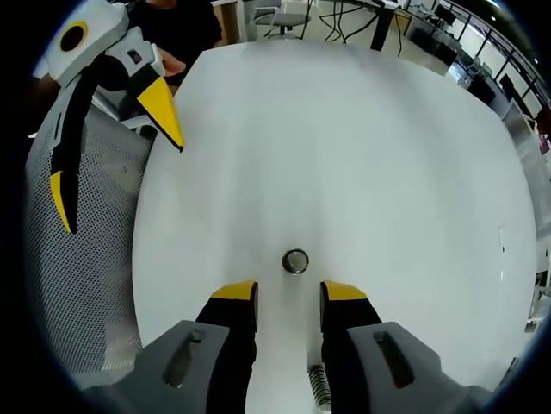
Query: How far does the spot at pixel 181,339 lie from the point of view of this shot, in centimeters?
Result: I'd estimate 4.6 centimeters.
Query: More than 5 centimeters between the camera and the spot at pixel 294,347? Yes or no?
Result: Yes.
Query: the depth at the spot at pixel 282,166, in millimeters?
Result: Looks like 177 millimeters.
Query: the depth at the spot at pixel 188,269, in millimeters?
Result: Estimated at 146 millimeters.
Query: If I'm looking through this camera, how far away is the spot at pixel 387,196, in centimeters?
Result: The depth is 16.6 centimeters.
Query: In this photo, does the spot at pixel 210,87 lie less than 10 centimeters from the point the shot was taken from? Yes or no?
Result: No.
